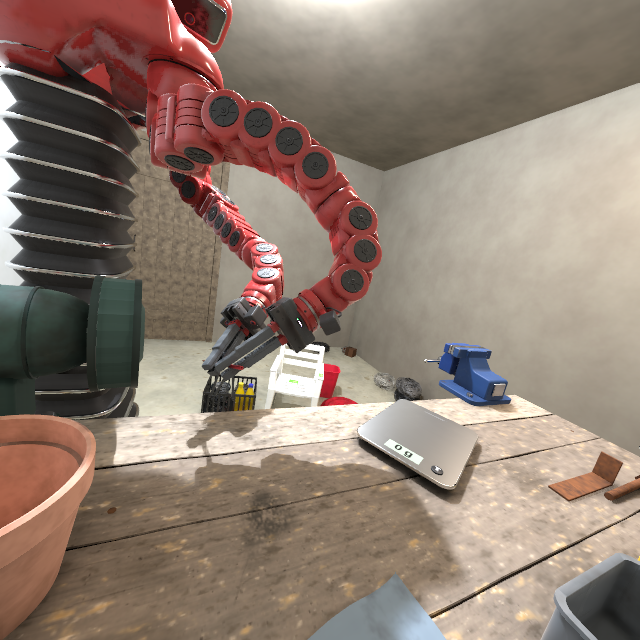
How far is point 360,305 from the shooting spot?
3.994 metres

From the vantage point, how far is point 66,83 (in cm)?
55.9

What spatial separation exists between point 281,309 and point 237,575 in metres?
0.302

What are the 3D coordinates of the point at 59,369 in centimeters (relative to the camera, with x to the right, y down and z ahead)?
(-31.4, 6.0, 33.5)

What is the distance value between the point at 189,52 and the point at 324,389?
232.1cm

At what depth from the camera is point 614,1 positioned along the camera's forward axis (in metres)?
1.188

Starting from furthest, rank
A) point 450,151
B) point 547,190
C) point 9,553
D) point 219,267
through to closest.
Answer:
point 219,267 > point 450,151 > point 547,190 > point 9,553

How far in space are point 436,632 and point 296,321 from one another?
14.09 inches

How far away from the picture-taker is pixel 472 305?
2.400 meters

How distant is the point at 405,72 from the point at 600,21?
947 millimetres

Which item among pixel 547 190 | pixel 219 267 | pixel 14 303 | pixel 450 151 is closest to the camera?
pixel 14 303

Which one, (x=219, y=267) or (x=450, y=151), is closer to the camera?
(x=450, y=151)

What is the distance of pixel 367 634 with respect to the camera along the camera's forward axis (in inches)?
9.20

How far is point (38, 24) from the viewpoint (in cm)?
46.4

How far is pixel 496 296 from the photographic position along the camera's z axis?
7.274 feet

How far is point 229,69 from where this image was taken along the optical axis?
7.047 ft

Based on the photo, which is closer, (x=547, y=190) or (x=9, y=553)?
(x=9, y=553)

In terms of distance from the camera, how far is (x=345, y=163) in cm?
348.9

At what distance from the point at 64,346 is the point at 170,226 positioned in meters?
3.075

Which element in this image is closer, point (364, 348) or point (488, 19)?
point (488, 19)

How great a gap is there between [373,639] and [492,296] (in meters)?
2.466

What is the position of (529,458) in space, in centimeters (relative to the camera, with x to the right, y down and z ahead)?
(40.6, 26.8, 53.9)

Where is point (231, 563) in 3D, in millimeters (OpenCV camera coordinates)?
(-85, 235, 269)
